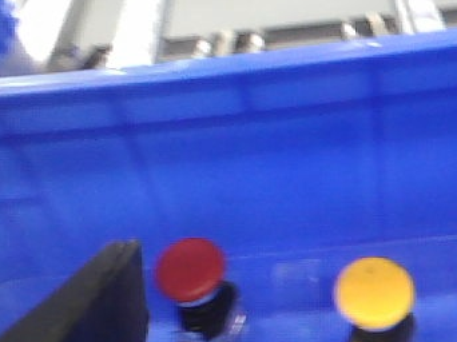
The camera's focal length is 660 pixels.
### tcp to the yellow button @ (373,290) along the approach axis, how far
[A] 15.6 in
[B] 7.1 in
B

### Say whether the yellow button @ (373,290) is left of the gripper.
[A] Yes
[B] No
B

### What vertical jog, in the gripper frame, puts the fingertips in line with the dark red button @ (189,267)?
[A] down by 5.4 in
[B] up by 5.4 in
A

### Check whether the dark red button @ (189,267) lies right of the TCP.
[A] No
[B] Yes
A

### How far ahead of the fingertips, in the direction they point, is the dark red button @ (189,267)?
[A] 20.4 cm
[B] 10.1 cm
A

